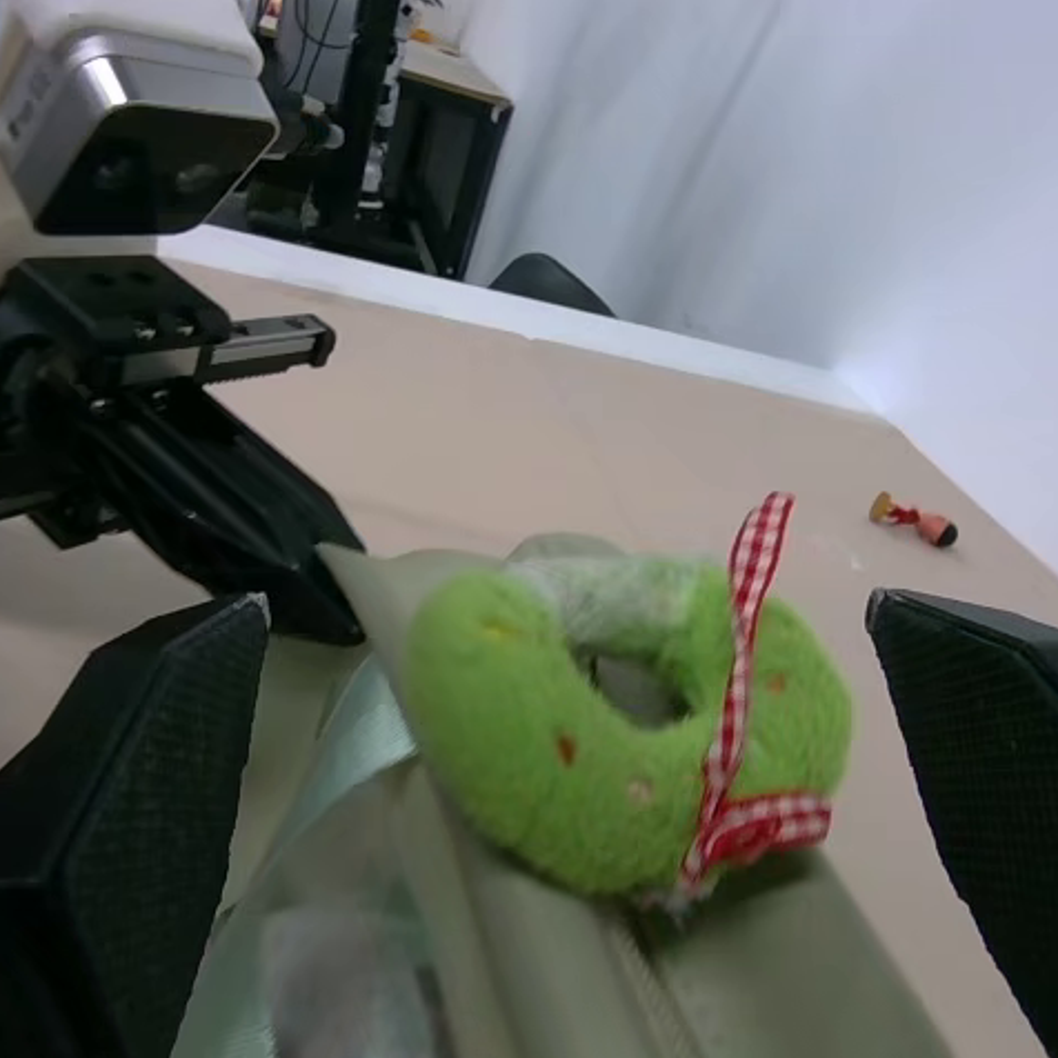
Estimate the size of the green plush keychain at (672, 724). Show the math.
Physical span ≈ 5.8 cm
Endpoints: (412, 724), (850, 724)
Apparent span = 850 − 412 = 438 px
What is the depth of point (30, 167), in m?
0.161
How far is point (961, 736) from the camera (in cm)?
8.4
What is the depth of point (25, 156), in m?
0.161
